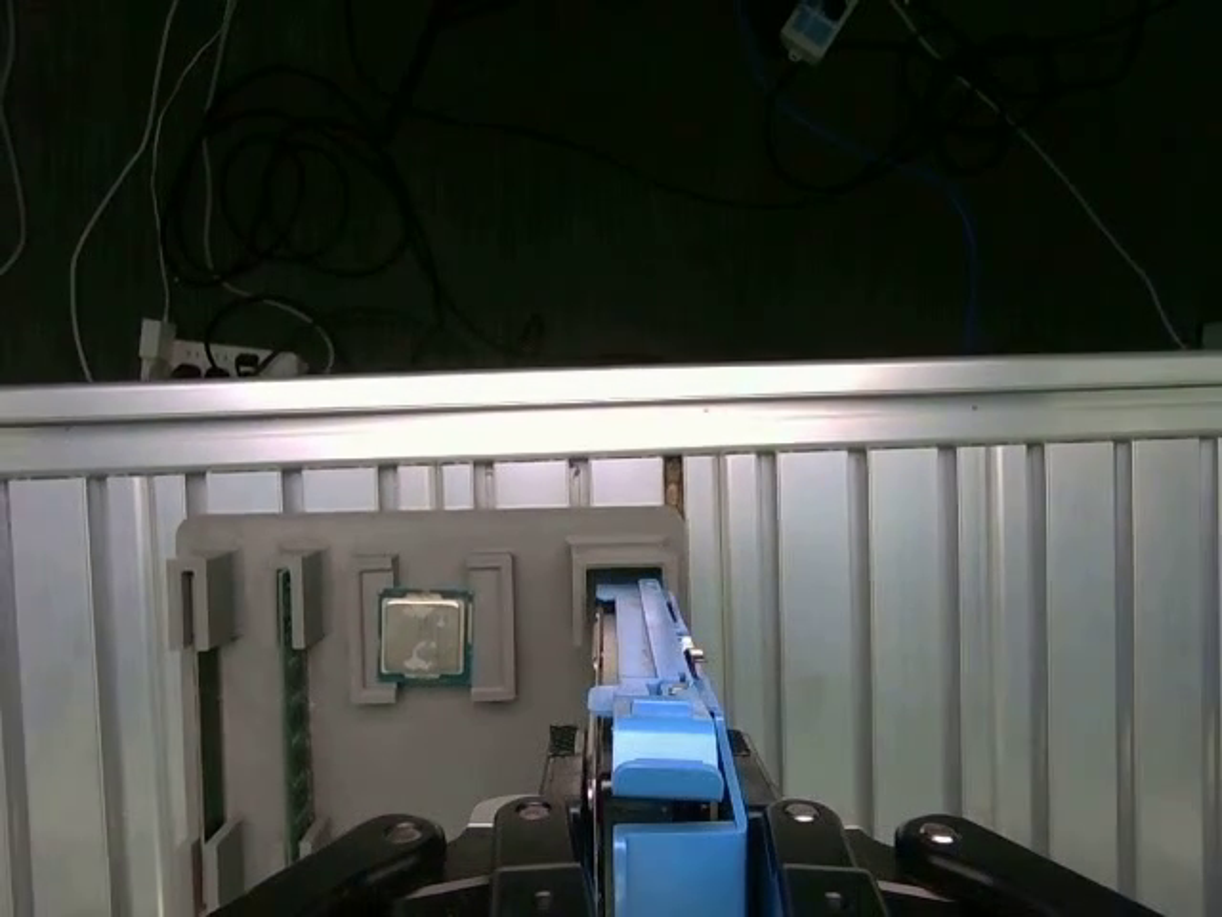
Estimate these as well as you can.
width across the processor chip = 0.035 m
